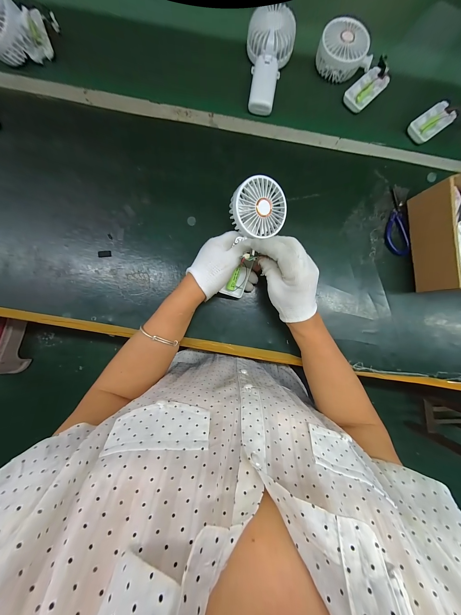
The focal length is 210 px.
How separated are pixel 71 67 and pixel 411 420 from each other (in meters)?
1.709

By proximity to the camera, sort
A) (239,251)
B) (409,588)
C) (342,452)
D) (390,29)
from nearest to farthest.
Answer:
(409,588), (342,452), (239,251), (390,29)

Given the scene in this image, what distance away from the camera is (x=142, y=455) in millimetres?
173

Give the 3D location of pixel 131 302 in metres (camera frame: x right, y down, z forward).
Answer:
(-0.178, -0.010, 0.370)

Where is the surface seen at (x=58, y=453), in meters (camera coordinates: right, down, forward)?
(-0.148, 0.126, 0.177)

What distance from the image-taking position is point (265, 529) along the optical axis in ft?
0.501

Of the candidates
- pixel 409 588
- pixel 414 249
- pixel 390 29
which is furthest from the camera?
pixel 390 29

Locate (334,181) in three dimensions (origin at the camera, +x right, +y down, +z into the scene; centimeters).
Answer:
(19.0, -22.9, 37.5)

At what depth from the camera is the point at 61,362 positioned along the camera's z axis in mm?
1067

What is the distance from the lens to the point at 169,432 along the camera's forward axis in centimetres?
19.0

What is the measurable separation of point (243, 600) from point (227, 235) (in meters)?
0.354

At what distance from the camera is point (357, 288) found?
0.380 m

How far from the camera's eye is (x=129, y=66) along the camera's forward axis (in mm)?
475

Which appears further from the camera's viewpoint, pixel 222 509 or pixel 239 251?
pixel 239 251

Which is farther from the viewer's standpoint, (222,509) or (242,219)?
(242,219)

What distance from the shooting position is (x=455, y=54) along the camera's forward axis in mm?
437

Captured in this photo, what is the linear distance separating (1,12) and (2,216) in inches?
12.76

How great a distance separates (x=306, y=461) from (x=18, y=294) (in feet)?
1.698

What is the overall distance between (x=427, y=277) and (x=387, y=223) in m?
0.117

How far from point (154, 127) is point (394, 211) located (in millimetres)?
464

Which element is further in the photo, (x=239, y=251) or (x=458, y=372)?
(x=458, y=372)

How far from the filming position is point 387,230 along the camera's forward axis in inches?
14.98

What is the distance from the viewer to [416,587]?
0.455 ft
